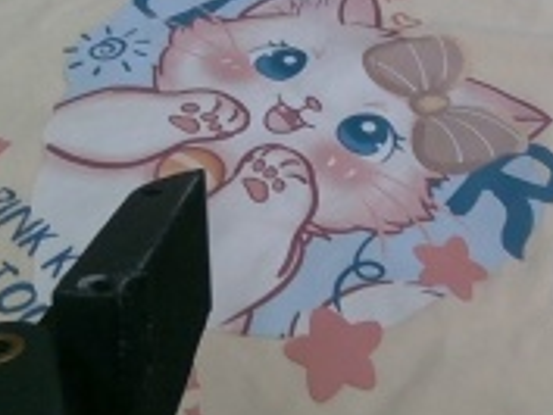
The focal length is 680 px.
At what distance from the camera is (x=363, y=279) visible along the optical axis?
0.20 m

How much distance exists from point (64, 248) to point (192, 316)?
0.412ft

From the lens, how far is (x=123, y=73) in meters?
0.26

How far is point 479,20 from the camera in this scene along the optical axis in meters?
0.29

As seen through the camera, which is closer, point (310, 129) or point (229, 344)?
point (229, 344)

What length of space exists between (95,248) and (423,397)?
125mm

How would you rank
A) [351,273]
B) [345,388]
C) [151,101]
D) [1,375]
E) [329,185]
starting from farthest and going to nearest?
[151,101]
[329,185]
[351,273]
[345,388]
[1,375]

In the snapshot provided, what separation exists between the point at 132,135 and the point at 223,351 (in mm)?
89

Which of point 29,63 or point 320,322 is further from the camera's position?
point 29,63

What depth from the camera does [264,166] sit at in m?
0.23

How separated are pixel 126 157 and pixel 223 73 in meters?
0.06

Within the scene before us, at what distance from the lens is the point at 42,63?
10.39 inches

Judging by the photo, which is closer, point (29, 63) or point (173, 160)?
point (173, 160)

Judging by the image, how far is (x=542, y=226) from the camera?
21.9 centimetres

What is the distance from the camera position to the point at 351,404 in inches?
7.08

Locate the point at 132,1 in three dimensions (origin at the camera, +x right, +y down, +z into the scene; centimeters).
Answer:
(-6.1, -8.8, 29.2)

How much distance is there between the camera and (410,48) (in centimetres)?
27.3

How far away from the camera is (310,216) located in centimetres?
21.9

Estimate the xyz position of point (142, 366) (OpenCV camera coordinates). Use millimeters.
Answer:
(-14, 17, 76)

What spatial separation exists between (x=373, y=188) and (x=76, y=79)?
0.12 metres

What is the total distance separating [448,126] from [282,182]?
0.07m

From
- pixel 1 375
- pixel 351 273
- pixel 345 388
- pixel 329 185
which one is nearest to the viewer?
pixel 1 375

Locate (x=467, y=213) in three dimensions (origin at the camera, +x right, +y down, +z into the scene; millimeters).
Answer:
(64, 2, 223)
